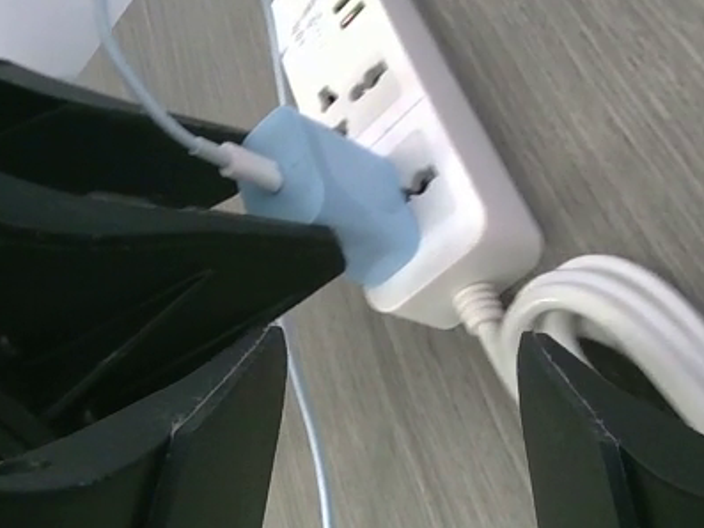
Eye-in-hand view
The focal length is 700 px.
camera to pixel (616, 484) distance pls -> roughly 74 millimetres
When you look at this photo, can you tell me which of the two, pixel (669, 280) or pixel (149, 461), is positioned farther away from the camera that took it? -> pixel (669, 280)
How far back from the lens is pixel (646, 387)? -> roughly 175 millimetres
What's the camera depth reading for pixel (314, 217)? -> roughly 180 millimetres
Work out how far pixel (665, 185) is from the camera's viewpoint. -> roughly 183 millimetres
